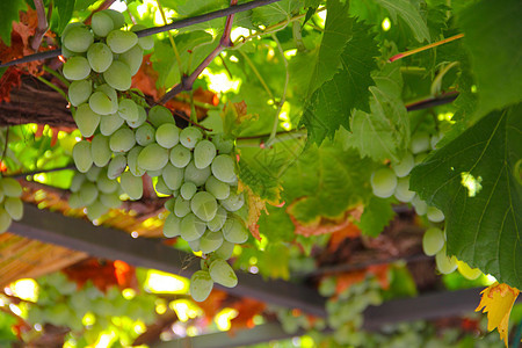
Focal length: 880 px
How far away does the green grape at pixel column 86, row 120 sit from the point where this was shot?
approx. 60.5 centimeters
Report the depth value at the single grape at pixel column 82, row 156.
approx. 64.4 centimeters
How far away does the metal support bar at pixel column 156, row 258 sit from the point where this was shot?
approx. 109.2 centimeters
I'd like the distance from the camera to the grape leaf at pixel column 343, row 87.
approx. 66.4 centimeters
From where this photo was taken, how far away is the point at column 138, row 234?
approx. 108.6 centimeters
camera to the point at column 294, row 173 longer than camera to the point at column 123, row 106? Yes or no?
yes
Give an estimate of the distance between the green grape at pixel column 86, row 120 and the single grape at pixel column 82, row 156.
approx. 4.7 centimeters
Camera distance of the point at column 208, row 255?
approx. 62.1 centimeters
